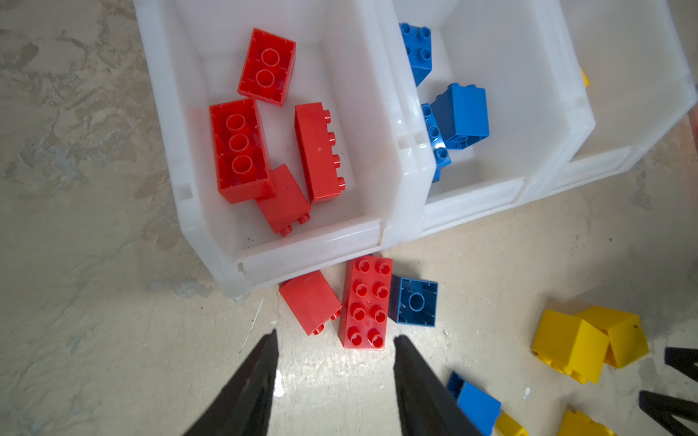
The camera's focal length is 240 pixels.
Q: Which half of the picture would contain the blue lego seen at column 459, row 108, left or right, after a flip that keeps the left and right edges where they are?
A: right
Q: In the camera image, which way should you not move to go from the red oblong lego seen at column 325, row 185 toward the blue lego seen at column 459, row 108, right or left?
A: left
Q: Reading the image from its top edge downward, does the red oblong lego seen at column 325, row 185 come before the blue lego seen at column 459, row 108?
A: no
